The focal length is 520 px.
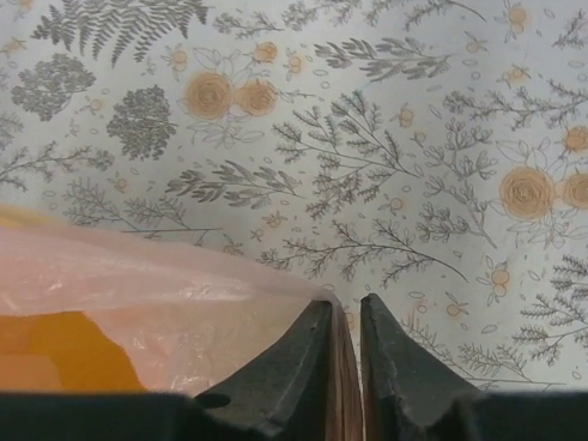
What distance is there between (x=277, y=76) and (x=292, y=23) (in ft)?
0.15

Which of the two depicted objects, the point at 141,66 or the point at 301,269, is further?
the point at 141,66

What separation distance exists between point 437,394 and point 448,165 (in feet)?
1.09

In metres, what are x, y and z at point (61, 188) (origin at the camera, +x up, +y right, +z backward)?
(0.026, -0.190, -0.449)

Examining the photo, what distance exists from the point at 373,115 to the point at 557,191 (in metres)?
0.15

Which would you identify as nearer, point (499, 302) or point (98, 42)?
point (499, 302)

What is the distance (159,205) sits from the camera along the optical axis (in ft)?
1.41

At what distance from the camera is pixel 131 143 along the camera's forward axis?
17.40 inches

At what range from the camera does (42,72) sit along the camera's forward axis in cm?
46.8

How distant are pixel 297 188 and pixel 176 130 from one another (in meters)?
0.11

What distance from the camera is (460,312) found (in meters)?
0.37

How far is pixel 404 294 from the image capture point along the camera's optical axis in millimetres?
379

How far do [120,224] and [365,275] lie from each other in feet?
0.66

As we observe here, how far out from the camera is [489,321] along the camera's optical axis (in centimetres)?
36.3

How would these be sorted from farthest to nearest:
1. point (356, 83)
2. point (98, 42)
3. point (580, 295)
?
point (98, 42) > point (356, 83) > point (580, 295)

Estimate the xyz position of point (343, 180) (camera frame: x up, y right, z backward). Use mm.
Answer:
(31, 39, -400)

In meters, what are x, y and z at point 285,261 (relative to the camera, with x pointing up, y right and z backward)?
(-0.032, -0.006, -0.401)

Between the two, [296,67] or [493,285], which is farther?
[296,67]

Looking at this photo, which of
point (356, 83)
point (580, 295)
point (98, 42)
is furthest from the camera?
point (98, 42)

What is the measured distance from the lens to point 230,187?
0.42m

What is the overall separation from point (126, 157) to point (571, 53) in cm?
36.0

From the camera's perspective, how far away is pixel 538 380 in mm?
350

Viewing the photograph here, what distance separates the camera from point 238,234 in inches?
16.21
